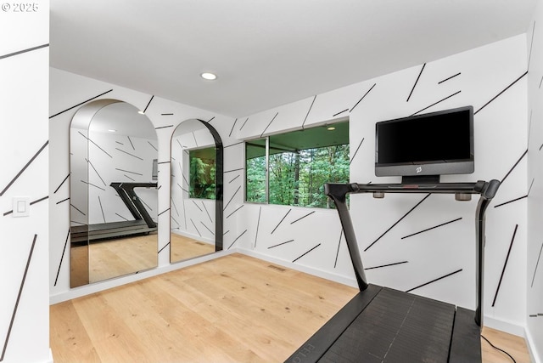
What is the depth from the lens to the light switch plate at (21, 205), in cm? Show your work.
Edge pixels: (21, 196), (21, 217)
True span parallel to the image plane ≈ 12.0 cm
Span in the image = 217 - 196 = 21 px
Focal length ≈ 250 px
Depth = focal length × true span / span in the image = 250 × 12.0 / 21 = 142.9 cm
